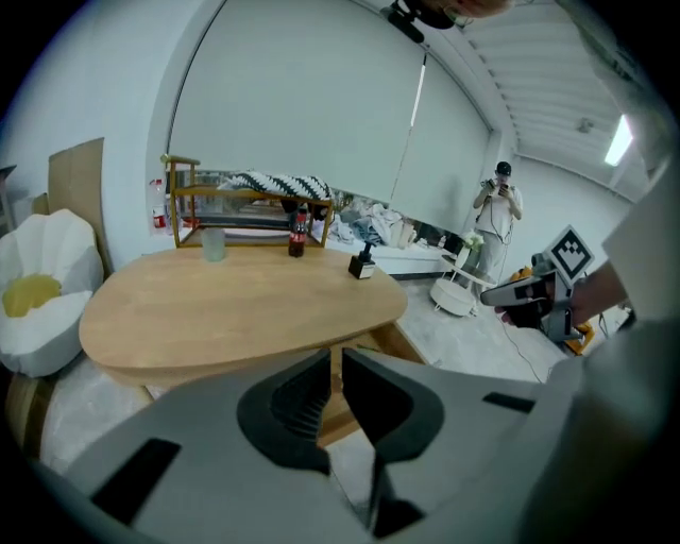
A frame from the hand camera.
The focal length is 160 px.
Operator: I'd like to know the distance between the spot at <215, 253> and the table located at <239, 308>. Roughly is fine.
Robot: 26 cm
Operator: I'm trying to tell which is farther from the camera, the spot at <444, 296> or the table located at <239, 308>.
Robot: the spot at <444, 296>
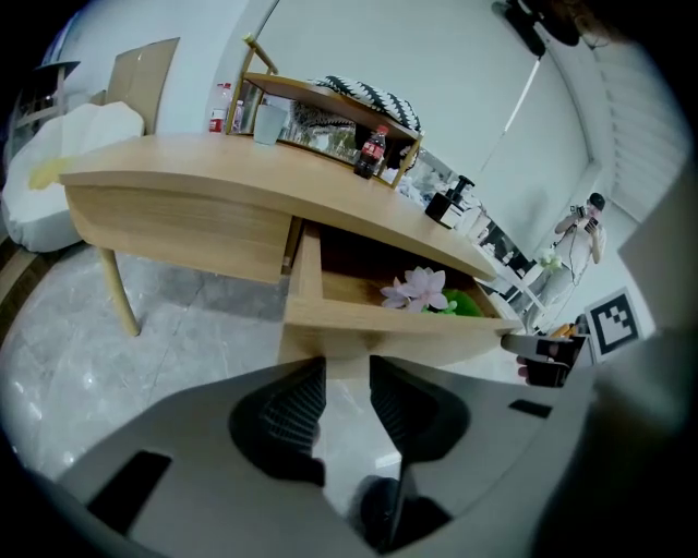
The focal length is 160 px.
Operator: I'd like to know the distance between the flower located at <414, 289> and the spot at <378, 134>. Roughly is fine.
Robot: 46 cm
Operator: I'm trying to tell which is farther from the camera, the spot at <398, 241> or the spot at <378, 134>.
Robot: the spot at <378, 134>
